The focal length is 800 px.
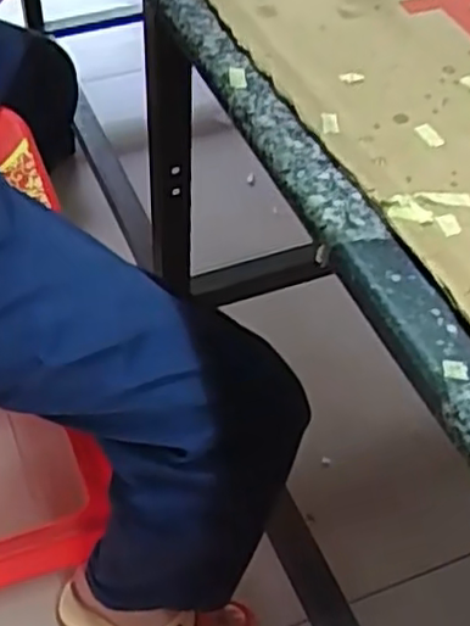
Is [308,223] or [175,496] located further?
[175,496]

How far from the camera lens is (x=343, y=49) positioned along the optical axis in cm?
43.0

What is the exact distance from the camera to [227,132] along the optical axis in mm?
1759

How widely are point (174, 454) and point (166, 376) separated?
0.210 feet

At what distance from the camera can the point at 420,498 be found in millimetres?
1087

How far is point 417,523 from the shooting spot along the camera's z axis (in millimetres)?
1070

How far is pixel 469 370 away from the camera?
0.991 ft

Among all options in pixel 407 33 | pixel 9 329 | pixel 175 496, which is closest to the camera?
pixel 407 33

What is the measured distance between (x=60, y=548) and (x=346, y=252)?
0.64 meters

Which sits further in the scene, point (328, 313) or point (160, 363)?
point (328, 313)

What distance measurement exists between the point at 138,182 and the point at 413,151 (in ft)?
4.50

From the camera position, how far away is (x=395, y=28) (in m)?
0.46

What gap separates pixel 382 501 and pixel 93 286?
669 millimetres

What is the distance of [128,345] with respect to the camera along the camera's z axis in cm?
55.2

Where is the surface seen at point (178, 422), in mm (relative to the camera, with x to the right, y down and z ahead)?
(-41, 78, 566)

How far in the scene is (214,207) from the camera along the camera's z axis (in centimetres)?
154.7

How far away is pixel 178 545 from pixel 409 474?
0.53 meters

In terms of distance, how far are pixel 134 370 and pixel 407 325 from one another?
273 millimetres

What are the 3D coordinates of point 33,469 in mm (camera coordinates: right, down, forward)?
(-276, 214, 1065)

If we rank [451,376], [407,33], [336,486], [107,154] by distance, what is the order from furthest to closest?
[107,154]
[336,486]
[407,33]
[451,376]

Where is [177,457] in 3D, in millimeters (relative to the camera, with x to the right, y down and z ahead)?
(-43, 107, 580)

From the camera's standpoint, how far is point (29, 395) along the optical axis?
56.3 centimetres

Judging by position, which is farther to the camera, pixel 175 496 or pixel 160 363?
pixel 175 496
